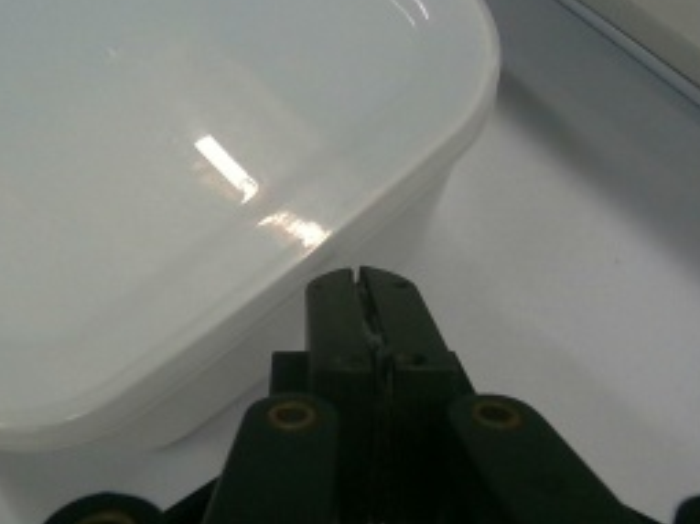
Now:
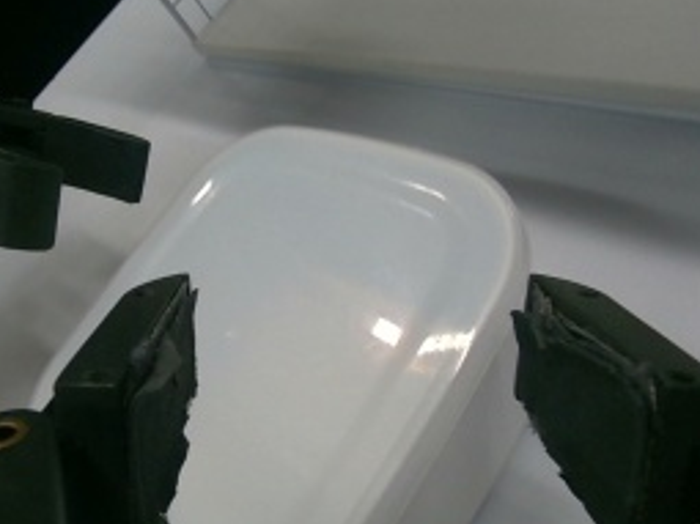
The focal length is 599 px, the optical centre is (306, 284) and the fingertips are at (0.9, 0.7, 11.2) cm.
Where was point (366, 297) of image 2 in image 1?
[267, 103]
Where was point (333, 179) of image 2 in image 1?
out of view
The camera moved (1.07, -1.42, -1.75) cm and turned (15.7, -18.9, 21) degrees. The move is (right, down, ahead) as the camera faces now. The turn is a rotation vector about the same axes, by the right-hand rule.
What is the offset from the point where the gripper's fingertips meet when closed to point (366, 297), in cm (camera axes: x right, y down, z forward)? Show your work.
Same point in image 1: (267, 103)
Lens distortion: small
Without the rotation = (267, 103) rotated by (-15.7, 18.9, -21) degrees = (430, 258)
Disparity in x = 430 − 366 = 64 px
Pixels from centre = 430 − 306 = 124 px
Depth = (focal length × move right − pixels from centre × move ahead) ÷ disparity = (599 × 1.07 − 124 × (-1.75)) ÷ 64 = (640.93 − (-217)) ÷ 64 = 857.93 ÷ 64 = 13.4 cm
Right of the camera = (x − centre x) × depth ÷ focal length = (366 − 306) × 13.4 ÷ 599 = 1.3 cm
Down from the camera = (y − centre y) × depth ÷ focal length = (297 − 284) × 13.4 ÷ 599 = 0.3 cm
From the fingertips = (right, down, depth) − fingertips = (1.3, 0.3, 13.4) − (0.9, 0.7, 11.2) = (0.4, -0.4, 2.2) cm
Would closing now pinch that exact spot? no
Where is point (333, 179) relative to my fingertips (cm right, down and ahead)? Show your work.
Same point in image 1: out of view, so can't triangulate
Depth ≈ 16.0 cm
Right of the camera = (x − centre x) × depth ÷ focal length = (333 − 306) × 16.0 ÷ 599 = 0.7 cm
Down from the camera = (y − centre y) × depth ÷ focal length = (179 − 284) × 16.0 ÷ 599 = -2.8 cm
From the fingertips = (right, down, depth) − fingertips = (0.7, -2.8, 16.0) − (0.9, 0.7, 11.2) = (-0.2, -3.5, 4.8) cm
Would closing now pinch that exact spot? no
